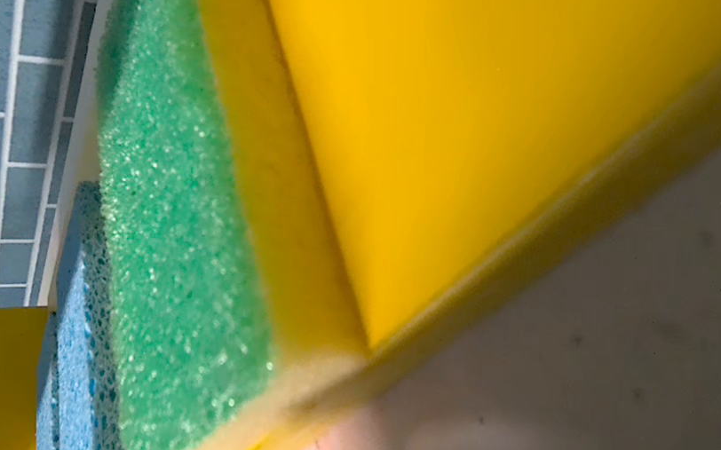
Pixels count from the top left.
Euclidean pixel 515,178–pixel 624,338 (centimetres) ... 2
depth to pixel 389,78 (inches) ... 3
